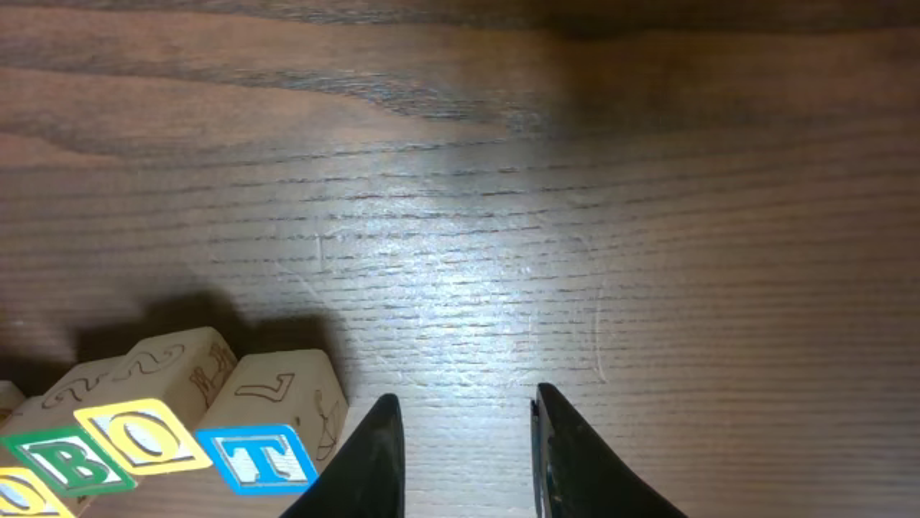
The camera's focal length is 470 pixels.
To tow the green cube seen at (x=59, y=452) toward the nearer side edge of the picture, do you pull it right?
[A] yes [B] no

B

Should the gripper head right in the camera's view if it wants to get sideways closer to the green cube seen at (x=59, y=452)?
[A] no [B] yes

A

